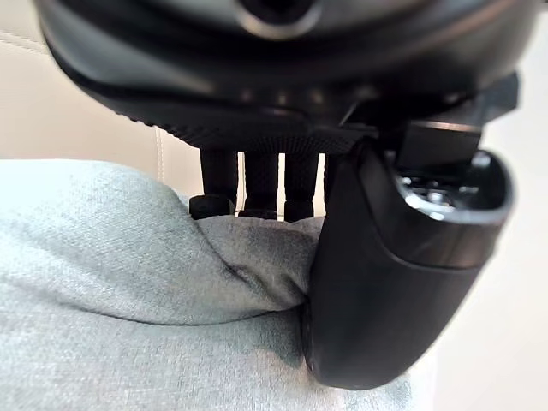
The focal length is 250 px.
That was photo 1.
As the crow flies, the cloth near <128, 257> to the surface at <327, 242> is 5.1 centimeters.
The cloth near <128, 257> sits 6.6 centimeters from the camera.
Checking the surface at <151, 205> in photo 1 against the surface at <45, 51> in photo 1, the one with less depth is the surface at <151, 205> in photo 1.
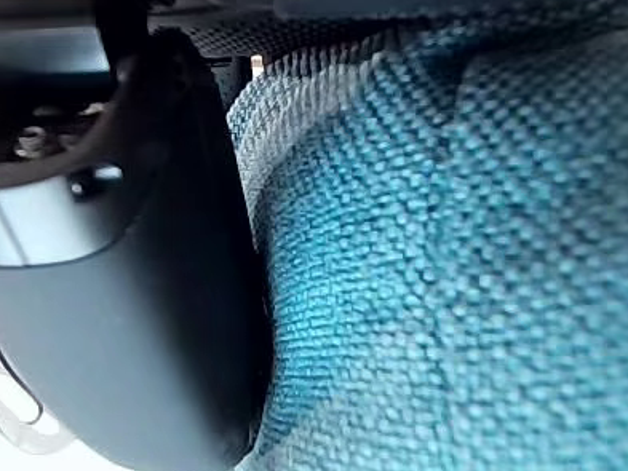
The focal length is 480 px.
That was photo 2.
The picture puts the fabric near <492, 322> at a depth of 5.7 centimeters.
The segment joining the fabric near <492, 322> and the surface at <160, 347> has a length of 4.3 centimeters.
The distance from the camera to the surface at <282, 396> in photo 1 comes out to 7.6 centimeters.
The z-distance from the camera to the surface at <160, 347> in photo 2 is 6.8 centimeters.
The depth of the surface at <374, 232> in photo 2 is 6.3 centimeters.
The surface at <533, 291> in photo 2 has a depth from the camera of 5.5 centimeters.
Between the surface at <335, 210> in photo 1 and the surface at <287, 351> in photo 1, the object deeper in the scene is the surface at <287, 351> in photo 1.
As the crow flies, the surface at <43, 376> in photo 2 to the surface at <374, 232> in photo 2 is 5.2 centimeters.
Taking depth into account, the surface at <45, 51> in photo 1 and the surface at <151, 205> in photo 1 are 27.9 centimeters apart.
